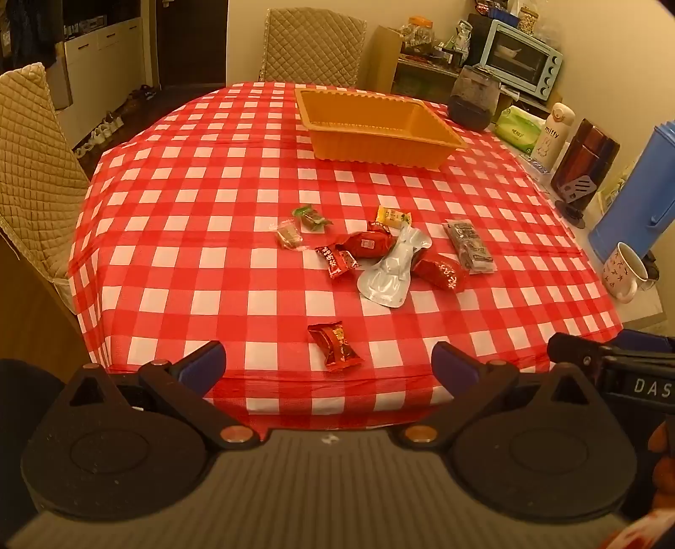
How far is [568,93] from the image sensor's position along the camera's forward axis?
3.373 ft

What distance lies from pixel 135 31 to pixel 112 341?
3.198 m

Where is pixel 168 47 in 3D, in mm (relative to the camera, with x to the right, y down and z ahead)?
(-1636, -2230, 2323)

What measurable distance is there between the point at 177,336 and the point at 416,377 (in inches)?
8.69

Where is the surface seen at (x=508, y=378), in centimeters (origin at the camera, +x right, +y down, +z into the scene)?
(5.4, 3.4, 7.9)

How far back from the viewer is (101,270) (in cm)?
28.6

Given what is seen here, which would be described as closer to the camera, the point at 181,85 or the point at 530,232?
the point at 530,232

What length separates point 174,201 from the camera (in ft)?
1.227

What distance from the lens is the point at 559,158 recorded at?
2.042ft

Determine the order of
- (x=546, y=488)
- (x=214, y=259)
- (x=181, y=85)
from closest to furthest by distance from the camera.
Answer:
(x=546, y=488) < (x=214, y=259) < (x=181, y=85)

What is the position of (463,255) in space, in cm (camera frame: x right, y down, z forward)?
(16.6, -1.3, 36.4)

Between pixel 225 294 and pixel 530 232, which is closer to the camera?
pixel 225 294

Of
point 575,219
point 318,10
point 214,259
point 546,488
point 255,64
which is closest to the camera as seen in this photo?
point 546,488

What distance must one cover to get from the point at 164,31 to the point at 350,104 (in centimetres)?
311.2

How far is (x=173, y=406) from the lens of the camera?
6.7 cm

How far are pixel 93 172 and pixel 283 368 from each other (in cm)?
217.2

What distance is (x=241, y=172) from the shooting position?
433 millimetres

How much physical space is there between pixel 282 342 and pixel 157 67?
11.515ft

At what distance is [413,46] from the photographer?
113.2cm

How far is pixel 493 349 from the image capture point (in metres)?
0.292

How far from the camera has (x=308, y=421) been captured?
24.9 cm

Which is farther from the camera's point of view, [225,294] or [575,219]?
[575,219]

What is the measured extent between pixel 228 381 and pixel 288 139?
1.346ft
